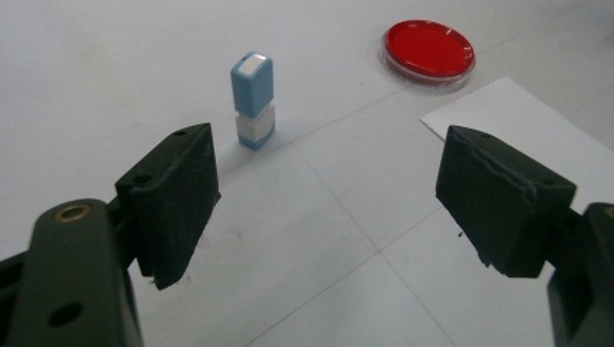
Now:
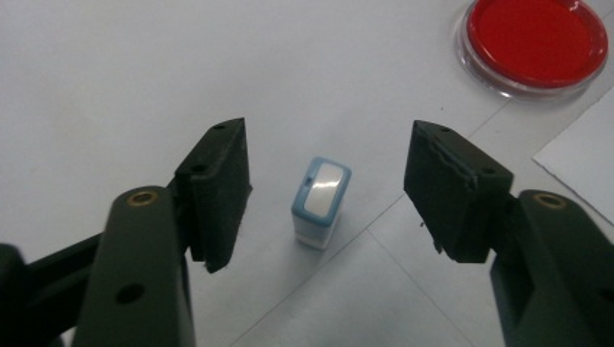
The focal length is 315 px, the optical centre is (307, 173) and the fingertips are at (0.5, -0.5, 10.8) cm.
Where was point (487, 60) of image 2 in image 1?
[398, 59]
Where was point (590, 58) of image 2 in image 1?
[465, 60]
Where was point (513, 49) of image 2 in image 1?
[415, 54]
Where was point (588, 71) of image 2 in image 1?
[465, 68]
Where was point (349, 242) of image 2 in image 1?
[277, 148]
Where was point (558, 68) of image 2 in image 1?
[446, 66]
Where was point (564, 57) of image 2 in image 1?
[449, 59]
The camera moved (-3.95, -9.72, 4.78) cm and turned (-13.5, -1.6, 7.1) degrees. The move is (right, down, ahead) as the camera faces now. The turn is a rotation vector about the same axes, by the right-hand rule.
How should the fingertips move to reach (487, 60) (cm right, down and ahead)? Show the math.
Same point in image 1: (398, 59)
Lens distortion: small
Without the rotation = (398, 59) rotated by (13.5, 1.6, -7.1) degrees = (398, -49)
Disparity in y = -49 − 60 = -109 px
Pixels from centre = -49 − 173 = -222 px
Depth = (focal length × move down − pixels from centre × move ahead) / disparity = (315 × (-9.72) − (-222) × 4.78) / (-109) = (-3061.8 − (-1061.16)) / (-109) = -2000.64 / (-109) = 18.4 cm
Right of the camera ≈ 10.7 cm
Down from the camera ≈ -6.7 cm
From the fingertips = (right, down, depth) − fingertips = (10.7, -6.7, 18.4) − (0.5, -0.5, 10.8) = (10.2, -6.2, 7.6) cm
Between the fingers? no
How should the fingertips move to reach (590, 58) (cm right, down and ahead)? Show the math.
Same point in image 1: (465, 60)
Lens distortion: small
Without the rotation = (465, 60) rotated by (13.5, 1.6, -7.1) degrees = (476, -59)
Disparity in y = -59 − 58 = -117 px
Pixels from centre = -59 − 173 = -232 px
Depth = (focal length × move down − pixels from centre × move ahead) / disparity = (315 × (-9.72) − (-232) × 4.78) / (-117) = (-3061.8 − (-1108.96)) / (-117) = -1952.84 / (-117) = 16.7 cm
Right of the camera = (x − centre x) × depth / focal length = (590 − 307) × 16.7 / 315 = 15.0 cm
Down from the camera = (y − centre y) × depth / focal length = (58 − 173) × 16.7 / 315 = -6.1 cm
From the fingertips = (right, down, depth) − fingertips = (15.0, -6.1, 16.7) − (0.5, -0.5, 10.8) = (14.5, -5.6, 5.9) cm
Between the fingers? no
